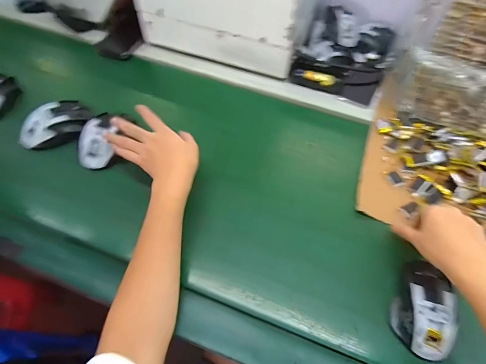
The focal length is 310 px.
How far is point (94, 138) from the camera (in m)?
0.508
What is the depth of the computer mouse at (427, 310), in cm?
38.1
